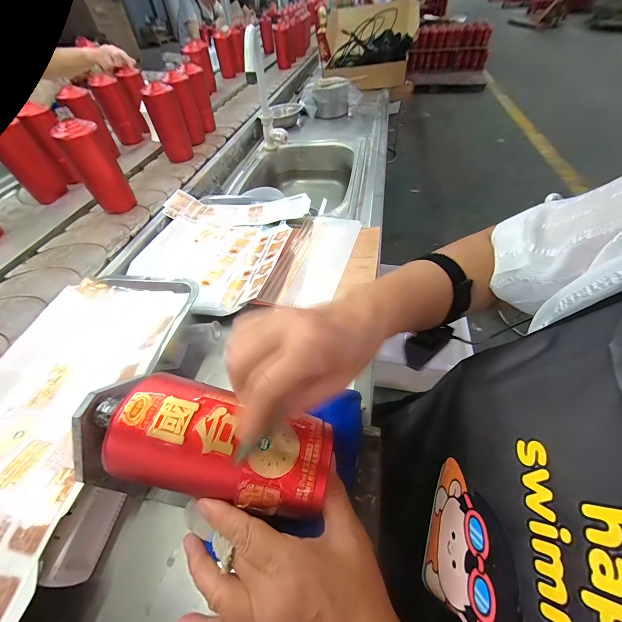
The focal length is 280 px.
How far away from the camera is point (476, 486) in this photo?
207 millimetres

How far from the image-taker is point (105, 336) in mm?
381

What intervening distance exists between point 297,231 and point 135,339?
0.366 meters

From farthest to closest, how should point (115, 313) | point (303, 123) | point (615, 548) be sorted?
point (303, 123)
point (115, 313)
point (615, 548)

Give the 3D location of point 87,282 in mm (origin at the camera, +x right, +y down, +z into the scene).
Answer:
(-349, -45, 434)

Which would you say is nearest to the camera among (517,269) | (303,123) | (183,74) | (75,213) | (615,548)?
(615,548)

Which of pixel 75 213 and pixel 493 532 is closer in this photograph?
pixel 493 532

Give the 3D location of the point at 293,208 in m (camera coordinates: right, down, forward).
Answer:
(-0.036, -0.217, 0.587)

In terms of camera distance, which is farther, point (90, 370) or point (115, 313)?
point (115, 313)

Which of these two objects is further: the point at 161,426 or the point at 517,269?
the point at 517,269

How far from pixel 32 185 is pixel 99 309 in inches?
20.03

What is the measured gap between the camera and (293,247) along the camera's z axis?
0.576m

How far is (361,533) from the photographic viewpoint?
20.0 cm

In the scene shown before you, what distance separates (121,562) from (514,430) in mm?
372

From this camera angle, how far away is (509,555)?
0.174 meters

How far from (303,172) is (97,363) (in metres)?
0.792

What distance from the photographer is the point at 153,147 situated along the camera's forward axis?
853mm

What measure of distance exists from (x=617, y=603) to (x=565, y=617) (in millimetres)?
31

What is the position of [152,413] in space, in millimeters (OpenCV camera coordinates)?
(-119, 77, 208)

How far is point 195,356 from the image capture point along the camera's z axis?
425 mm

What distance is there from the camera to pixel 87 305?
1.353 ft

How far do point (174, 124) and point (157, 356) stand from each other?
70.5cm

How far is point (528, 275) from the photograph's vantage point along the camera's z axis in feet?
0.799
